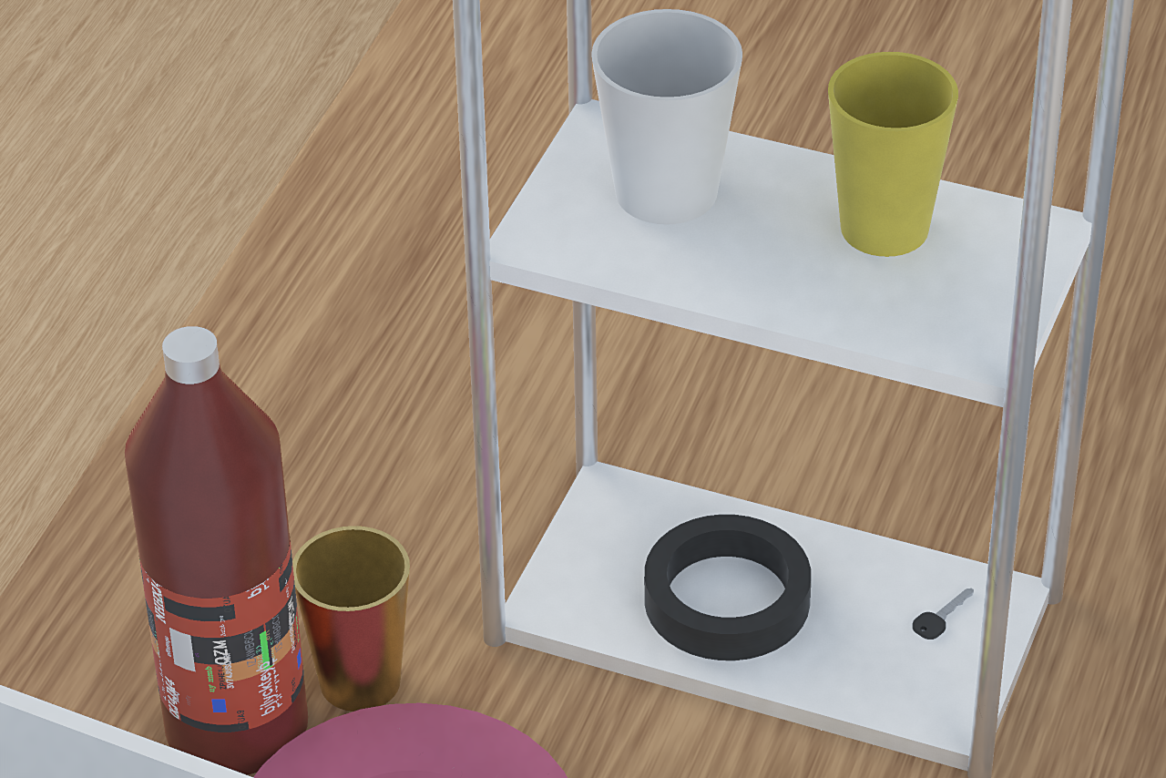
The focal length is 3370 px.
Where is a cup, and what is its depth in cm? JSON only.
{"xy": [354, 613], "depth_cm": 199.9}
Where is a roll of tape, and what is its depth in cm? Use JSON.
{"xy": [722, 630], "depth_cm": 206.7}
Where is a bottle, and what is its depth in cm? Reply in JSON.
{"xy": [216, 562], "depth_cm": 191.2}
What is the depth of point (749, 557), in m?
2.143
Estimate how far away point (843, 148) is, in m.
1.856
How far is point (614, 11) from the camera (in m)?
2.601
